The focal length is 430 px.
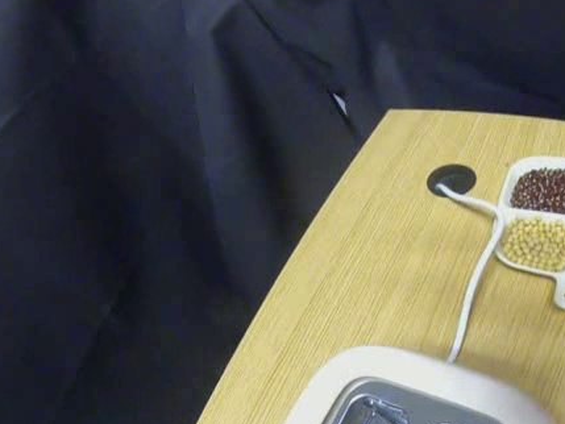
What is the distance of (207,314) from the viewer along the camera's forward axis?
89.0 centimetres

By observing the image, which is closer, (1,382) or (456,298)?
(456,298)

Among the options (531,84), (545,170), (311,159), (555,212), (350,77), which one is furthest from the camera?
(311,159)

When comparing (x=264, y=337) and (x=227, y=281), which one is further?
(x=227, y=281)

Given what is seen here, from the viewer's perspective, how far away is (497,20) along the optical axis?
1.698 feet

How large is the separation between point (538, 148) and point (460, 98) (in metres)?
0.297

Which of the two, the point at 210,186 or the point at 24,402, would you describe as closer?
the point at 24,402

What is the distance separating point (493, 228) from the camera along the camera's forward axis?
386 mm

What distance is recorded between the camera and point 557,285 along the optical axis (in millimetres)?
302

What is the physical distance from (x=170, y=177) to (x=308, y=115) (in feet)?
0.985

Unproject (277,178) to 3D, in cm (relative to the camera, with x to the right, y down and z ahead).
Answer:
(-1.3, -8.1, 90.4)

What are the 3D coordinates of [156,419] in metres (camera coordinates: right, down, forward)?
(-0.284, 0.467, 0.777)

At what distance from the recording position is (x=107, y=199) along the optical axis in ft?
2.483

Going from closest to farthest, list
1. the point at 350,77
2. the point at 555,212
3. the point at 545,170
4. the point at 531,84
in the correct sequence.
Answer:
the point at 555,212, the point at 545,170, the point at 531,84, the point at 350,77

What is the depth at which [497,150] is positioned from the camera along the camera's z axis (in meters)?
0.479

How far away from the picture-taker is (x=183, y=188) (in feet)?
2.823

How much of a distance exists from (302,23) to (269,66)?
117 millimetres

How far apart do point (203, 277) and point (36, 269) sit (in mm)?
354

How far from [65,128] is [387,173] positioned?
55.3cm

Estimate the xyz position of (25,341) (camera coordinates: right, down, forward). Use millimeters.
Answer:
(-463, 214, 636)

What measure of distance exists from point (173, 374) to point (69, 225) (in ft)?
1.331

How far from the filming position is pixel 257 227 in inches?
35.18

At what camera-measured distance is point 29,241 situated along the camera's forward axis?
26.01 inches
